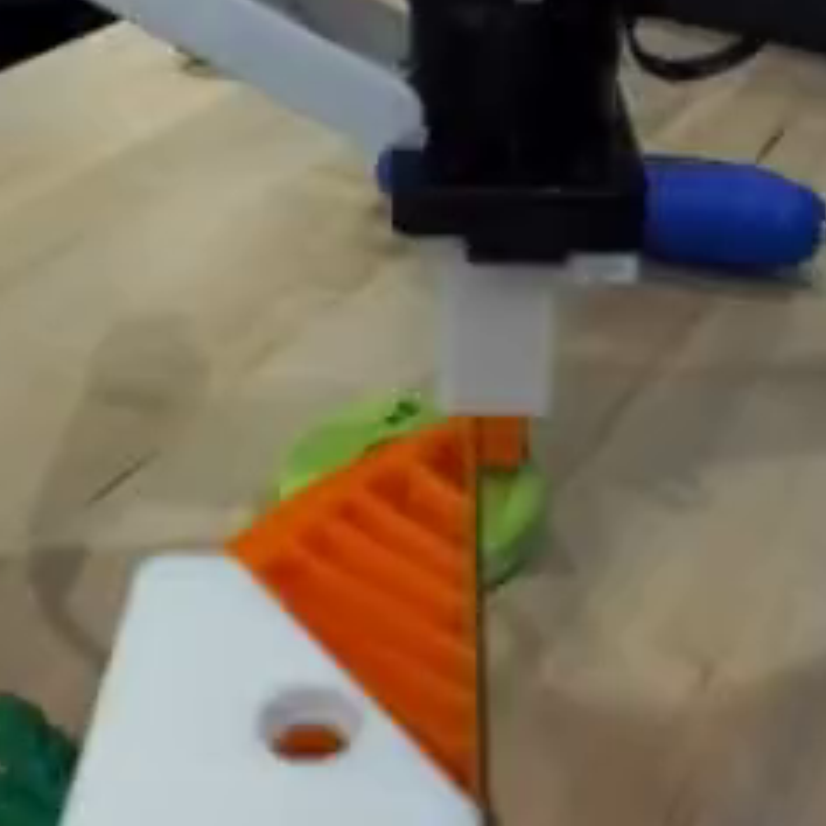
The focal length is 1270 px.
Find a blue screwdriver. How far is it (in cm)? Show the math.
Location: (736, 222)
Edges: (753, 273), (764, 168)
Apparent span = sqrt((764 - 753)**2 + (273 - 168)**2) = 106 px
Real span ~ 4.5 cm
Depth = focal length * real span / apparent span = 1270 * 4.5 / 106 = 53.9 cm
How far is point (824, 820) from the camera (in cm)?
34.1
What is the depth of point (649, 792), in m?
0.347
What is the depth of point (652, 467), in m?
0.461
